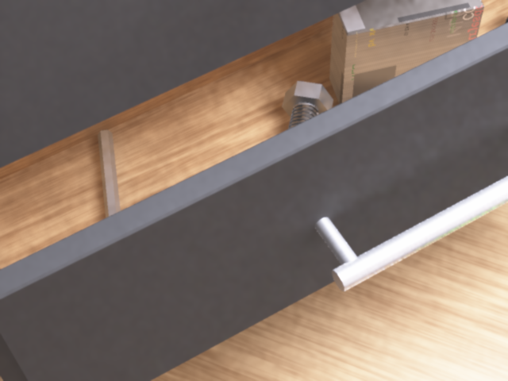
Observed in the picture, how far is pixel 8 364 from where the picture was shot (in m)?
0.60

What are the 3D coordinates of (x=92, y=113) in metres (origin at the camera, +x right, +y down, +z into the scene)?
(-0.064, -0.030, 0.384)

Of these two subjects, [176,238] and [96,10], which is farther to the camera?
[176,238]

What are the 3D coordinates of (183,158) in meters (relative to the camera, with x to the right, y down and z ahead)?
(-0.041, -0.019, 0.569)

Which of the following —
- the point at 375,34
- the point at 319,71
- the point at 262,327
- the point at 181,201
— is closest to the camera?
the point at 181,201

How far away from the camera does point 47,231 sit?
54.5 centimetres

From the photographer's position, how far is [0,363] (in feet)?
1.96

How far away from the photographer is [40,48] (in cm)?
34.3

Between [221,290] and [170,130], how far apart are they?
0.15 metres

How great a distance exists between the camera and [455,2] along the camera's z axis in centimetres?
54.0

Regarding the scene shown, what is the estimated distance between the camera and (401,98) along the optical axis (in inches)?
16.32

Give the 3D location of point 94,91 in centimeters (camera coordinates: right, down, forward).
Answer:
(-6.1, -3.8, 37.4)

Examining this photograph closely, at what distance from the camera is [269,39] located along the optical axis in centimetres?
40.7

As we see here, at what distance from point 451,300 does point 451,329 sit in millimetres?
23

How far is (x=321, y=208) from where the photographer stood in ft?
1.48

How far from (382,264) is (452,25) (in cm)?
16.9

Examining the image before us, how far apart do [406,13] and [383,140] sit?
130 mm

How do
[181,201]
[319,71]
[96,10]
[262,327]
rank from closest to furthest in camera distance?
[96,10] < [181,201] < [319,71] < [262,327]

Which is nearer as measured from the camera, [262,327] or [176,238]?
[176,238]

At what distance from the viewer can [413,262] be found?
0.72 meters

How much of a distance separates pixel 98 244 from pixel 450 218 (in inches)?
6.73

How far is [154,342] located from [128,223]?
101 millimetres
